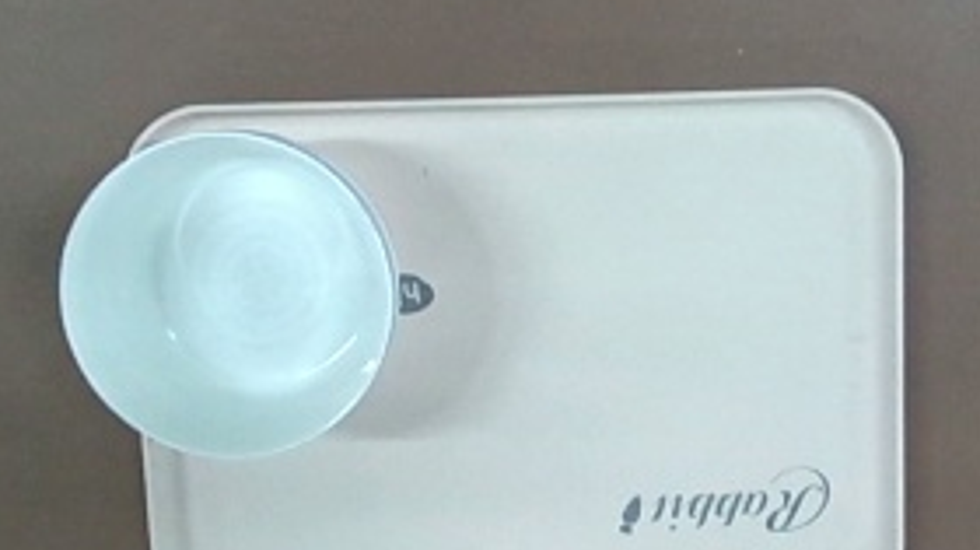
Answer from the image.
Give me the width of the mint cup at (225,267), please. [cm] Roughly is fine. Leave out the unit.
12
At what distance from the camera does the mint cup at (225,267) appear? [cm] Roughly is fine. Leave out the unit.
53
